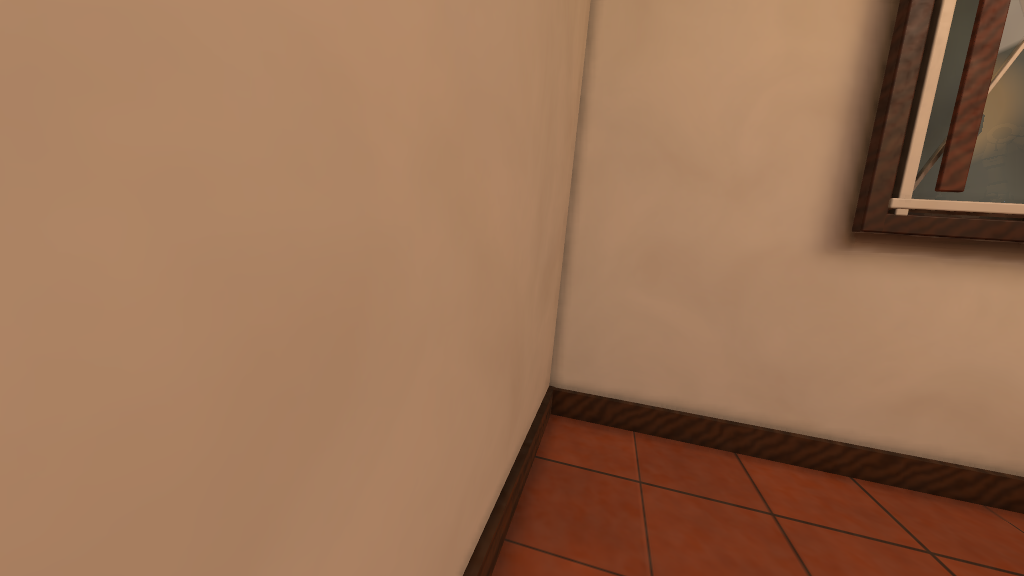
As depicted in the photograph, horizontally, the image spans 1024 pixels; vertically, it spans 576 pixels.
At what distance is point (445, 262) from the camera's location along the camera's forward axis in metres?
0.352

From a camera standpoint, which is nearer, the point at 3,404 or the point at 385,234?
the point at 3,404

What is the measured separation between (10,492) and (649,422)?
128.4 centimetres

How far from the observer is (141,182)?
0.121 m

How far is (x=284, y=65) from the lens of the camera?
16.5cm

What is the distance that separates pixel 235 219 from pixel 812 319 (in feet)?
4.423

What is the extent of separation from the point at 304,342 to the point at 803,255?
4.213 ft

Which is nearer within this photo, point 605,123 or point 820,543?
point 820,543

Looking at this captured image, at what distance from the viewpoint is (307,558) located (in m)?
0.217

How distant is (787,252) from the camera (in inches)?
41.36

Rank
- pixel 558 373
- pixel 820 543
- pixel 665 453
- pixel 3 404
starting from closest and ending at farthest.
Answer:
pixel 3 404 → pixel 820 543 → pixel 665 453 → pixel 558 373

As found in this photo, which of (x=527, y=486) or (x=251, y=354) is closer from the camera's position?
(x=251, y=354)

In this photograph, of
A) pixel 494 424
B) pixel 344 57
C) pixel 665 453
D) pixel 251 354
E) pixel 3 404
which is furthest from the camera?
pixel 665 453

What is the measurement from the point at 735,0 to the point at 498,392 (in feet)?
4.147

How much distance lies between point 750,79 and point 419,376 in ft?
4.086

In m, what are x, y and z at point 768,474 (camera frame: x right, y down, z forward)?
(0.727, 0.529, 1.018)

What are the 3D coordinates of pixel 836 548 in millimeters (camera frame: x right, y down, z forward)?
(696, 559, 769)

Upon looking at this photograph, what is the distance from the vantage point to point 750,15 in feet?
3.334

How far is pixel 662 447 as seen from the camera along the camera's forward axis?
3.641ft

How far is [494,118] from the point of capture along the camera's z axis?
43.4 cm

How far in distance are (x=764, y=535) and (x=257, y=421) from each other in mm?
1032

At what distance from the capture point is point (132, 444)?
0.416 feet

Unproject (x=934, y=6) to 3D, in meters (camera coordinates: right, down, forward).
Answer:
(1.023, -0.682, 0.869)
